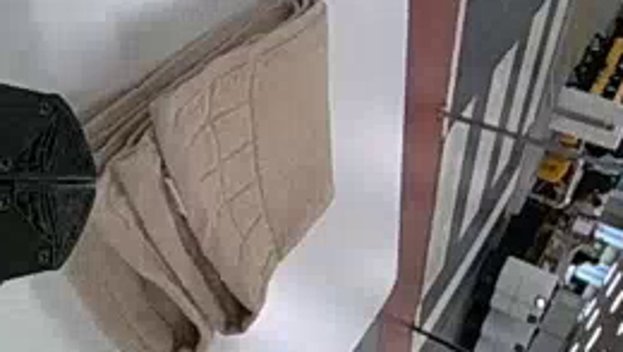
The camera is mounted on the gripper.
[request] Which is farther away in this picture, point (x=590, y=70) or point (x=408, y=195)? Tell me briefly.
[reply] Point (x=590, y=70), it's more distant.
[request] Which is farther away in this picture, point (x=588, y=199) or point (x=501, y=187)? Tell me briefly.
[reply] Point (x=588, y=199), it's more distant.
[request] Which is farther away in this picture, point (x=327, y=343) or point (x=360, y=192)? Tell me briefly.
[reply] Point (x=327, y=343), it's more distant.
